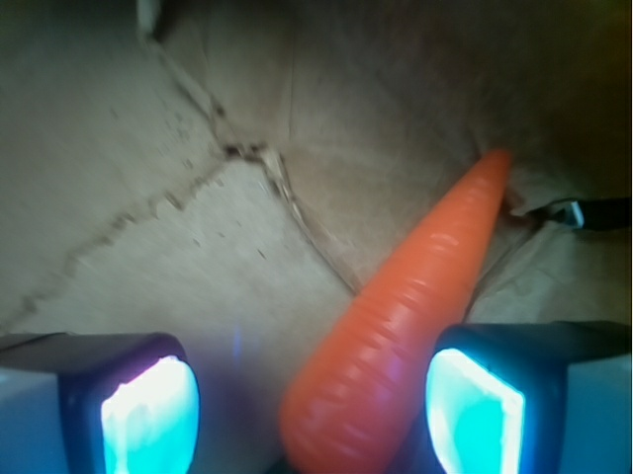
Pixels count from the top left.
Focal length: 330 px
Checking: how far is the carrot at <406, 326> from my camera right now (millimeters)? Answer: It's roughly 72 mm from the lens.
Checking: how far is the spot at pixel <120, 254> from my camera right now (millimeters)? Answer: It's roughly 94 mm from the lens.
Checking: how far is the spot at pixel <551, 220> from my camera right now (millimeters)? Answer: It's roughly 83 mm from the lens.
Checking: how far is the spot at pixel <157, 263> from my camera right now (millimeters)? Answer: It's roughly 95 mm from the lens.
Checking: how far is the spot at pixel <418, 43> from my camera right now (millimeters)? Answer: It's roughly 102 mm from the lens.
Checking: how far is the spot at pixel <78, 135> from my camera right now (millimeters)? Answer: It's roughly 100 mm from the lens.
